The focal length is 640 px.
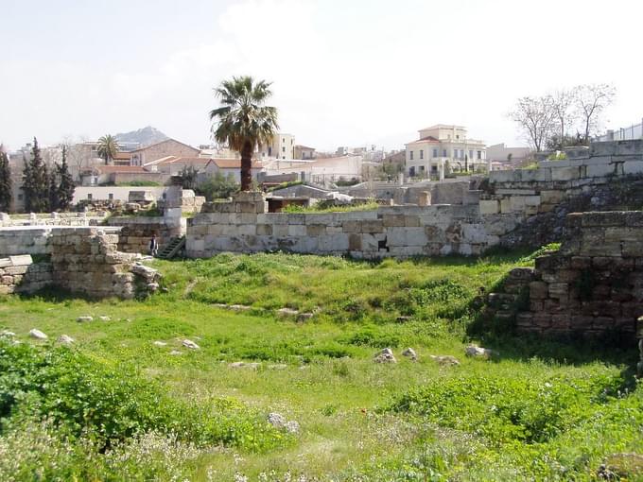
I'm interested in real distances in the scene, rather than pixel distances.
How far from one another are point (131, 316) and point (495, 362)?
28.0 ft

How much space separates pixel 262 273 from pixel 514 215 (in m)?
6.59

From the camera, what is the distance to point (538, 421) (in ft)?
21.0

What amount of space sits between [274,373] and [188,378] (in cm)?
128

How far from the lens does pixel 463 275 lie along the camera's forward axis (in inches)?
525

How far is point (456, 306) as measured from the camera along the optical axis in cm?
1214

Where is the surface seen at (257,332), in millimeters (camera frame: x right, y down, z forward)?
(-1257, 1797, 12641)

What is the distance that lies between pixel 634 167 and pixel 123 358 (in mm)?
12536

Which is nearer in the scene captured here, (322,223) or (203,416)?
(203,416)

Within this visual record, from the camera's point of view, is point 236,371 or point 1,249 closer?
point 236,371

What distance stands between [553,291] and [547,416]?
4899 mm

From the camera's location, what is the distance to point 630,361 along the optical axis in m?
9.23

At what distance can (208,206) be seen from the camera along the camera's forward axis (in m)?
20.6

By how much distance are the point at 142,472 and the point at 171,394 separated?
2.22m

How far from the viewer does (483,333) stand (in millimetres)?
11211

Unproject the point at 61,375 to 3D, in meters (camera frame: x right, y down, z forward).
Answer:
(-2.70, 1.40, 6.68)

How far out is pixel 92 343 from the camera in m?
11.5

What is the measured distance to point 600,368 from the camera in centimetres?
882

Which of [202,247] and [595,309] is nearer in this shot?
[595,309]

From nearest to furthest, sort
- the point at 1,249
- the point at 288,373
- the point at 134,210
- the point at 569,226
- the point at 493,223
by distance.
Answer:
1. the point at 288,373
2. the point at 569,226
3. the point at 493,223
4. the point at 1,249
5. the point at 134,210

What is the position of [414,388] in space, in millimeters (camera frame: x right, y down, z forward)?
(1140, 1811, 7855)

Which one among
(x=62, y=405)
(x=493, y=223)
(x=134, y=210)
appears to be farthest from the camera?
(x=134, y=210)

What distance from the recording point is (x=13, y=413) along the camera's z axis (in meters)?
5.81
